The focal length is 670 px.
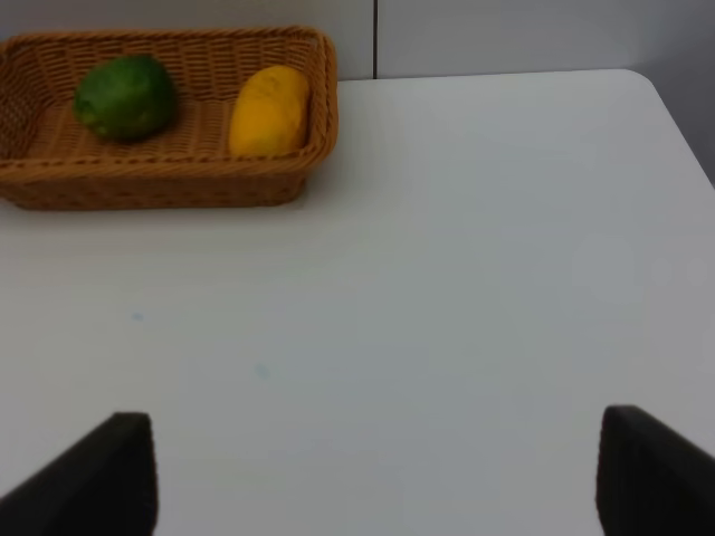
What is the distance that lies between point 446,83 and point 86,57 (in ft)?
1.084

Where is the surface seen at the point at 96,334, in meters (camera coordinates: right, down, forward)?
(-0.173, 0.041, 0.452)

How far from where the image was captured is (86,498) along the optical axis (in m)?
0.093

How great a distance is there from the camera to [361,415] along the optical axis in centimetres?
40.6

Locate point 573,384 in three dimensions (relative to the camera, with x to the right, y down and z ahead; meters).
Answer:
(0.134, 0.069, 0.418)

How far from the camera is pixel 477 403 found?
1.343 ft

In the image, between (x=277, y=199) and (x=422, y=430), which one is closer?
(x=422, y=430)

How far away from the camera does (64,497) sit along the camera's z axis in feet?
0.290

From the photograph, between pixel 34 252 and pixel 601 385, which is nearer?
pixel 601 385

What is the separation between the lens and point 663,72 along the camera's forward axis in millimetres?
670

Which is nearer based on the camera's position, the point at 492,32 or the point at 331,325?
the point at 331,325

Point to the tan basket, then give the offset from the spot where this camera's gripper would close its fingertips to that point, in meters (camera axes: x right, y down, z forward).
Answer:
(169,184), offset (-0.143, -0.096, 0.381)

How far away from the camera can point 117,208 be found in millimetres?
531

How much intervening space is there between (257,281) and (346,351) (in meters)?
0.090

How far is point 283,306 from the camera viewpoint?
46.6 cm

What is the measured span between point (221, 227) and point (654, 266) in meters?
0.320

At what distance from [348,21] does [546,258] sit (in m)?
0.291

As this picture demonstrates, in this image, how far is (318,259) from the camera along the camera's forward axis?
0.496 meters
